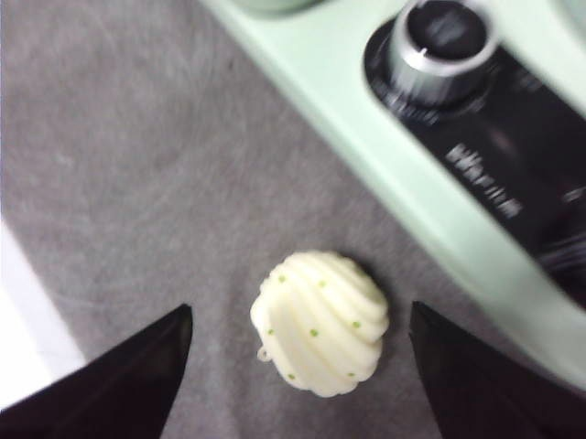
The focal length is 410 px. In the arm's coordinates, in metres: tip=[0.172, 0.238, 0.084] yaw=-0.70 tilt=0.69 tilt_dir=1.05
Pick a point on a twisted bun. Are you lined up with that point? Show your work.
Twisted bun: pixel (320, 322)
Going straight down, the gripper lands at: (315, 323)
Error right in the image: about 0.002 m
Error up in the image: about 0.001 m
Image right, in the arm's axes = (cos(yaw), sin(yaw)) = (cos(-0.70), sin(-0.70)) = (0.765, -0.644)
Image up, in the arm's axes = (-sin(yaw), cos(yaw)) = (0.644, 0.765)
Move = error right * image right + error up * image up = 0.002 * (0.765, -0.644) + 0.001 * (0.644, 0.765) = (0.002, -0.001) m
Target = tip + move = (0.172, 0.238) + (0.002, -0.001) = (0.174, 0.237) m
Distance to move = sqrt(0.002^2 + (-0.001)^2) = 0.002 m
Lined up (within 0.02 m)? 0.002 < 0.02, so yes
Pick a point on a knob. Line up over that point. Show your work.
Knob: pixel (442, 46)
Going straight down, the gripper lands at: (315, 323)
Error right in the image: about 0.045 m
Error up in the image: about 0.083 m
Image right, in the arm's axes = (cos(yaw), sin(yaw)) = (cos(-0.70), sin(-0.70)) = (0.765, -0.644)
Image up, in the arm's axes = (-sin(yaw), cos(yaw)) = (0.644, 0.765)
Move = error right * image right + error up * image up = 0.045 * (0.765, -0.644) + 0.083 * (0.644, 0.765) = (0.088, 0.035) m
Target = tip + move = (0.172, 0.238) + (0.088, 0.035) = (0.260, 0.273) m
Distance to move = sqrt(0.088^2 + 0.035^2) = 0.095 m
Lined up before moving (within 0.02 m)? 0.095 >= 0.02, so no
